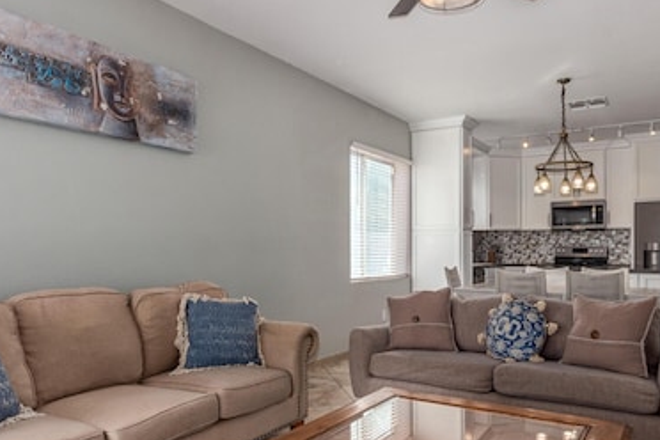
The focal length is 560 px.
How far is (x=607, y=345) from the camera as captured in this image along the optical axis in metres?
2.96

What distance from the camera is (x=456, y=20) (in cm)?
388

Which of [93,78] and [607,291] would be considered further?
[607,291]

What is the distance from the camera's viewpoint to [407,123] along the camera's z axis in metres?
6.77

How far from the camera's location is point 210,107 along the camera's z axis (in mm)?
4016

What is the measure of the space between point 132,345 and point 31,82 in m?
1.41

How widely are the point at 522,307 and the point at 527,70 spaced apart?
2400mm

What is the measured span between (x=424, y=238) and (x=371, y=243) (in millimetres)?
906

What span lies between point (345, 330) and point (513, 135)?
375 cm

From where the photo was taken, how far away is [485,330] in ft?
11.5

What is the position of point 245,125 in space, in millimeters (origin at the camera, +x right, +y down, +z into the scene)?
(-637, -708, 4328)

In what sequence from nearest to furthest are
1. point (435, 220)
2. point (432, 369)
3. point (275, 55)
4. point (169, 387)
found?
point (169, 387) < point (432, 369) < point (275, 55) < point (435, 220)

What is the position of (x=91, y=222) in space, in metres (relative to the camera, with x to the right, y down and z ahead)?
(-1.35, 0.02, 3.19)

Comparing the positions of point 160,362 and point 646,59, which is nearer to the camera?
point 160,362

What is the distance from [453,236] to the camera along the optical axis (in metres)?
6.47

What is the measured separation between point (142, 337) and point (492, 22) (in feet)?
9.87

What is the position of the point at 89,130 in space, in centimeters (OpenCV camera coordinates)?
(-133, -49, 316)

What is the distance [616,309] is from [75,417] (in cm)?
276

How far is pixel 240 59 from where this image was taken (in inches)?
169

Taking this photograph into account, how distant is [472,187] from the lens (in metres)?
7.12

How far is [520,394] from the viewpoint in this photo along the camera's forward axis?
303 centimetres

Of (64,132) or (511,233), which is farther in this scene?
(511,233)

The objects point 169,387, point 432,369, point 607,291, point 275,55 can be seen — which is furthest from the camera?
point 275,55
